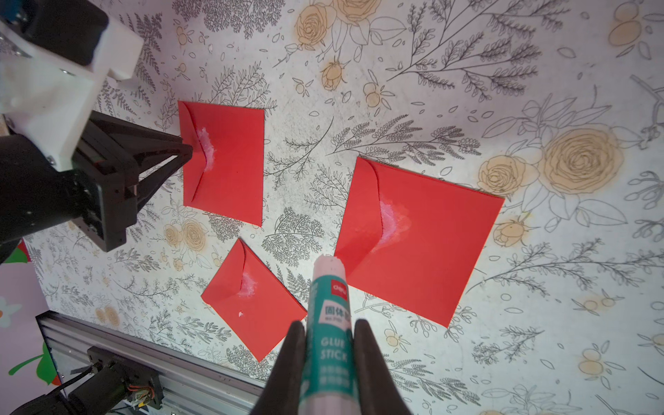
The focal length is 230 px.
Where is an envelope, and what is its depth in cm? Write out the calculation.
Position in the image: (416, 225)
Opposite edges: (394, 303), (430, 177)
Apparent size = √((430 - 394)² + (303 - 177)²) = 131 px
True size ≈ 10.9 cm
Distance from the camera = focal length × true size / apparent size = 230 × 10.9 / 131 = 19.1 cm
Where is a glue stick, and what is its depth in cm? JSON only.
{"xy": [328, 389], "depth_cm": 6.1}
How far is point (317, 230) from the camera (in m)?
0.223
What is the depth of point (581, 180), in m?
0.145
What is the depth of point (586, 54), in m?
0.133
